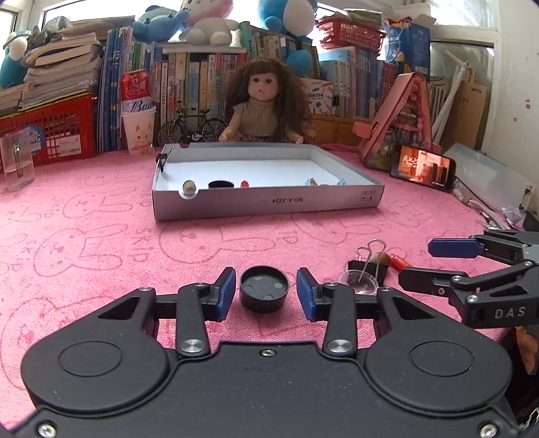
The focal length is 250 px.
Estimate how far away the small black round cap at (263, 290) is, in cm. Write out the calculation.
Actual size ≈ 3.3 cm
Endpoints: (261, 313), (266, 265)
Size in the image = sqrt((266 - 261)^2 + (313 - 265)^2) = 48 px
Distance = focal length * actual size / size in the image = 250 * 3.3 / 48 = 17.2 cm
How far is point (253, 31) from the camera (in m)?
0.541
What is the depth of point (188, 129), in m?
0.561
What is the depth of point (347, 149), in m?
0.661
